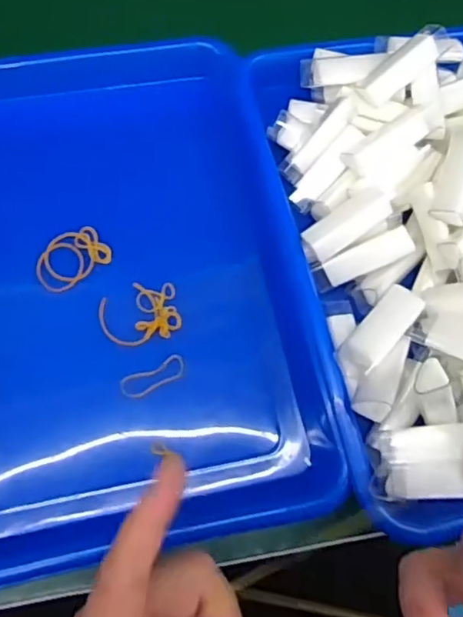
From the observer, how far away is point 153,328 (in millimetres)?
361

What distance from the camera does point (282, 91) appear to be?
1.342ft

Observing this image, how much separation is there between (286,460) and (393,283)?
123 mm

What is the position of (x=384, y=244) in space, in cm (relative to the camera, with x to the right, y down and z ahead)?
(9.2, -4.3, 36.1)

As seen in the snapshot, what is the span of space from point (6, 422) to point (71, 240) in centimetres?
12.1

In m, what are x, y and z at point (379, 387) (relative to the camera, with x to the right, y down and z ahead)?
(0.078, 0.040, 0.330)

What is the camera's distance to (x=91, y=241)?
0.37 m

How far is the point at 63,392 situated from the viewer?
356 millimetres

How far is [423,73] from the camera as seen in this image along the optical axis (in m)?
0.38

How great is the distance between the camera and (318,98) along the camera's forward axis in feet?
1.34

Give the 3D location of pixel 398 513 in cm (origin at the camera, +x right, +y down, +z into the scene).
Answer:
(8.3, 10.2, 31.9)

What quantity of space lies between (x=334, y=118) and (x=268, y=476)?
22.8 cm

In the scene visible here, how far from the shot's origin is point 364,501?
1.068 ft

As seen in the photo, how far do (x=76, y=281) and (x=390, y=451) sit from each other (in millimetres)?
211

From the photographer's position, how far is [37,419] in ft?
1.15

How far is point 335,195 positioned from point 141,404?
0.18 metres

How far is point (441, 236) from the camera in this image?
1.188ft
